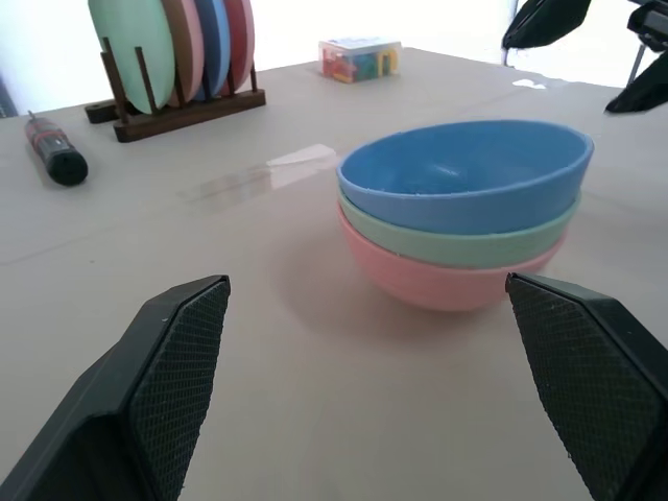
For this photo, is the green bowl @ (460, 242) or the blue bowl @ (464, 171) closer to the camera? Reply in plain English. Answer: Going with the green bowl.
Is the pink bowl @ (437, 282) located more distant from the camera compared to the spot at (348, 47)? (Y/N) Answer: N
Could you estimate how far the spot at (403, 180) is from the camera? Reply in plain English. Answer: Maybe 295 millimeters.
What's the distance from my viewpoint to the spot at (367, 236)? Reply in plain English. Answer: Roughly 224 millimeters from the viewpoint.
